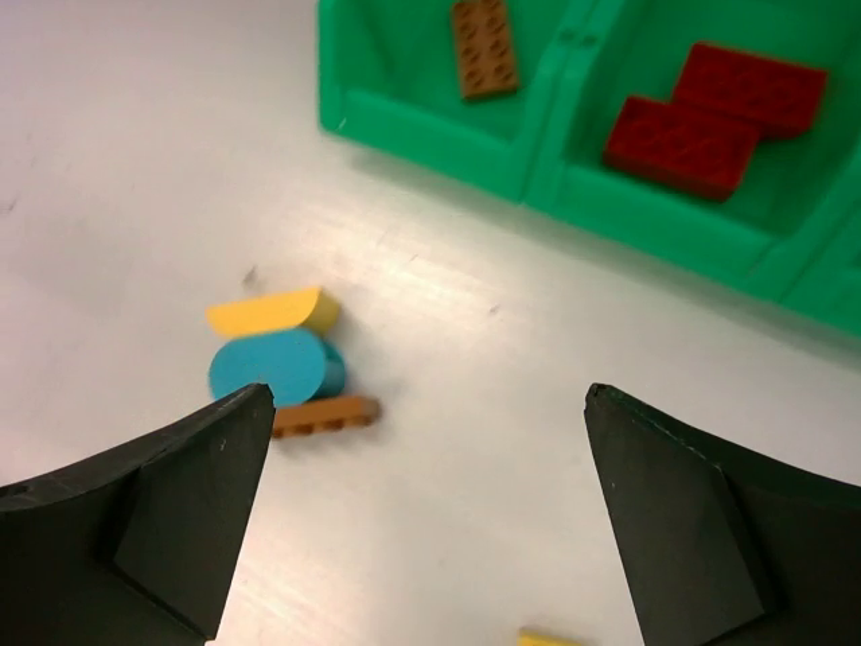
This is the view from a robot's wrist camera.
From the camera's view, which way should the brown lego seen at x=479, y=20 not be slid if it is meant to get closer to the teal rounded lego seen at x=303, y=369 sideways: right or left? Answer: Right.
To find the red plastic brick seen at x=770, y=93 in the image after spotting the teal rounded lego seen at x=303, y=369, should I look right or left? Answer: Right.
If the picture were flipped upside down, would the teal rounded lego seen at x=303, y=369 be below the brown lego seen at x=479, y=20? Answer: No.
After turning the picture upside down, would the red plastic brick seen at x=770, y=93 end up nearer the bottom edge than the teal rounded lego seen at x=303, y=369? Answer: Yes.
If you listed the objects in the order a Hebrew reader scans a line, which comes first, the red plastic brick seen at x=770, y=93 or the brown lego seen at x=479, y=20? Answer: The red plastic brick.
